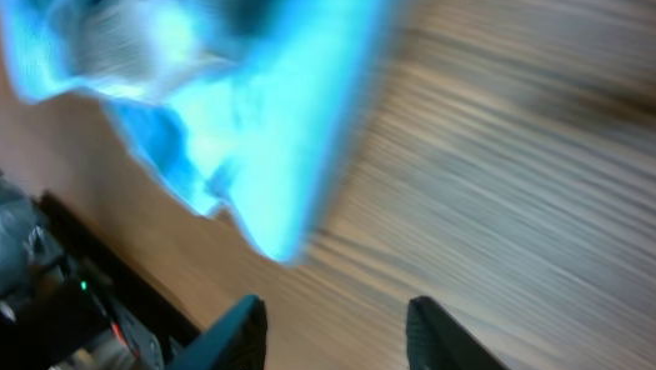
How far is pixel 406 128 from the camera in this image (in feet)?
0.46

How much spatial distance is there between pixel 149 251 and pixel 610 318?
32.4 centimetres

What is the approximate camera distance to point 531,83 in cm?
11.0

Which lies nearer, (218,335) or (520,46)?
(218,335)

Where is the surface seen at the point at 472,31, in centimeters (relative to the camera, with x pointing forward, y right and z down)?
(11.4, 4.2, -4.4)

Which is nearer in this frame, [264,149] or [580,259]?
[580,259]

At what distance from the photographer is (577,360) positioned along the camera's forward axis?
0.458 ft

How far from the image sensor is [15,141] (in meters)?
0.46

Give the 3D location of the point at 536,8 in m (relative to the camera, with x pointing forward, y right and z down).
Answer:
(0.102, 0.054, -0.046)

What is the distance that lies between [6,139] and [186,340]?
345 mm

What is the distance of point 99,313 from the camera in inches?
15.21

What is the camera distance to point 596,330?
0.13m

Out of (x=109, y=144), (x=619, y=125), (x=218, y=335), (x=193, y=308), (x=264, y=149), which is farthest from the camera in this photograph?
(x=193, y=308)

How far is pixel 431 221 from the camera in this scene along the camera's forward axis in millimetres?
152

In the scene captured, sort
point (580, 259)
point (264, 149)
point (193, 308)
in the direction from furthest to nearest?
point (193, 308) > point (264, 149) > point (580, 259)

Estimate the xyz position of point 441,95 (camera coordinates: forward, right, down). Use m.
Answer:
(0.128, 0.036, -0.029)

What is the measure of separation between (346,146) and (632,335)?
11.3 cm

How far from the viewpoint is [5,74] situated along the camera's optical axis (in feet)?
1.26

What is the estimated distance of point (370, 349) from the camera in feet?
0.69

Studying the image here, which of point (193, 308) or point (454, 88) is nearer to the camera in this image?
point (454, 88)

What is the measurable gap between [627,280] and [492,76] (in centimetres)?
7.2

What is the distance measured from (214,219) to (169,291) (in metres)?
0.14

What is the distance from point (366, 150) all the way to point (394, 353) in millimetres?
107
